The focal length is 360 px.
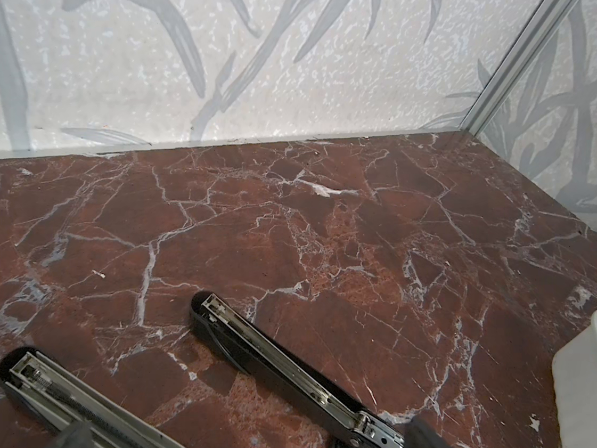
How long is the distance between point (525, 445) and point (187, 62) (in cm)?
47.5

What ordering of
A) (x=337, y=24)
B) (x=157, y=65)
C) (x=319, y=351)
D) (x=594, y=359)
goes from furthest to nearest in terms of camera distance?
(x=337, y=24)
(x=157, y=65)
(x=594, y=359)
(x=319, y=351)

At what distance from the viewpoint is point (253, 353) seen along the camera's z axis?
25.2cm

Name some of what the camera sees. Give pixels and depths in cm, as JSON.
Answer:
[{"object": "staplers", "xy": [147, 447], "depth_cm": 18.8}]

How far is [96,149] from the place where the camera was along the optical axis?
0.388 m

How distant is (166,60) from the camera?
15.63 inches

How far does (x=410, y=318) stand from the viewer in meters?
0.365

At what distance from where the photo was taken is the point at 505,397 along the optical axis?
1.115ft

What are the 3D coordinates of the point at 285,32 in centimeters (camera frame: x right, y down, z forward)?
(-2.0, -22.5, 46.2)

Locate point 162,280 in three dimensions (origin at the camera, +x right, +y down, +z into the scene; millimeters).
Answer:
(-118, 46, 294)

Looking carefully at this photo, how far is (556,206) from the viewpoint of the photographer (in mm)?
654

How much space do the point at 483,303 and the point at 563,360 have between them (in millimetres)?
79

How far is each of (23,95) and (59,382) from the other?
0.956ft

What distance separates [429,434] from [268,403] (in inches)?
7.65

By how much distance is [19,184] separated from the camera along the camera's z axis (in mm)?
308

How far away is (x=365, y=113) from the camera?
0.638m

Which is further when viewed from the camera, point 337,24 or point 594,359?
point 337,24

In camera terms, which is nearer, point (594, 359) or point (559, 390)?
point (594, 359)
